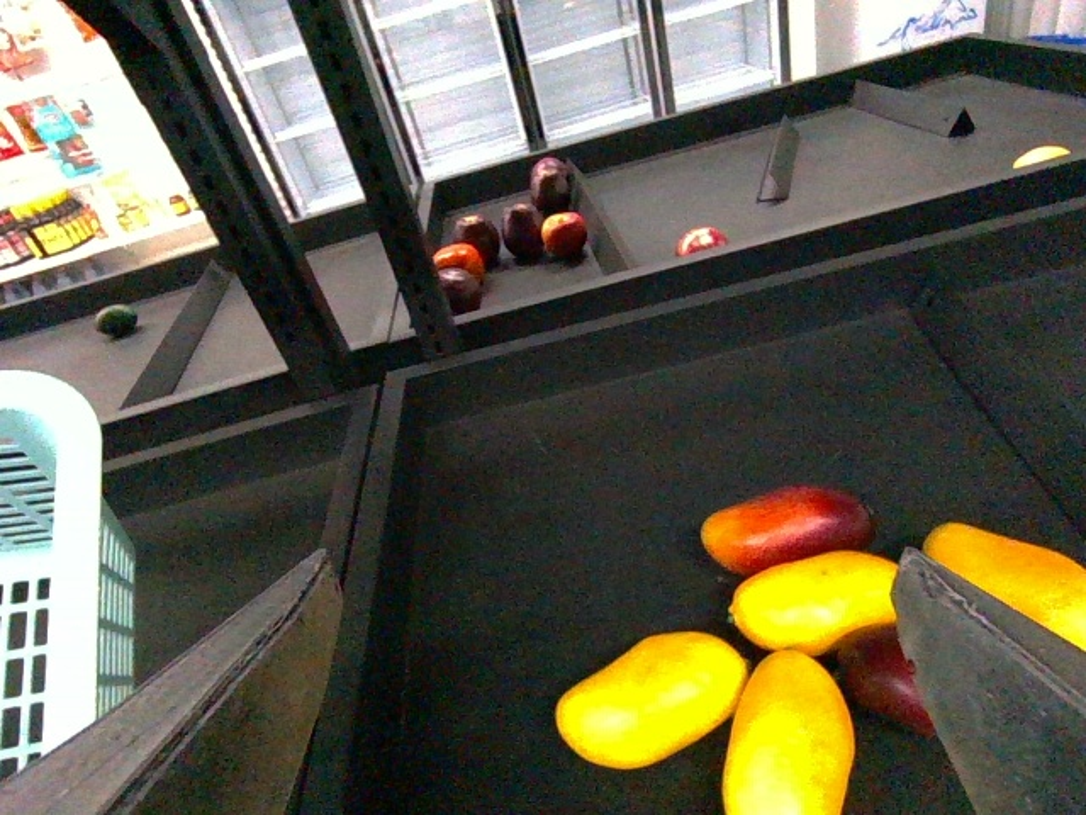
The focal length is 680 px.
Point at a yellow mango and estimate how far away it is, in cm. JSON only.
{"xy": [654, 700], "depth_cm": 41.5}
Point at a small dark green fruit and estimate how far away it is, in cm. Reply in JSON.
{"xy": [116, 320], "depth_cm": 141.0}
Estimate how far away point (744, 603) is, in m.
0.46
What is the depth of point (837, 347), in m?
0.74
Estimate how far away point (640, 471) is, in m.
0.66
